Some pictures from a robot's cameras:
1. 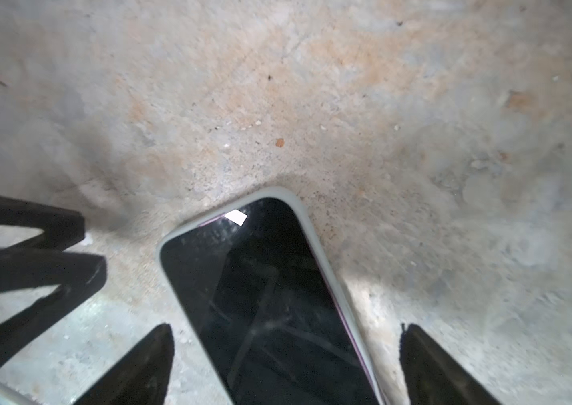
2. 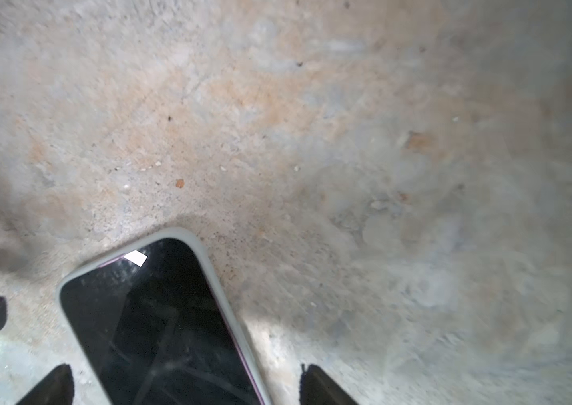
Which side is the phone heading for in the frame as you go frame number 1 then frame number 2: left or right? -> left
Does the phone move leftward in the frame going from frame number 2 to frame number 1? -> no
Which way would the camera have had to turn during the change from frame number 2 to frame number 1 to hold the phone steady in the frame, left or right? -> right
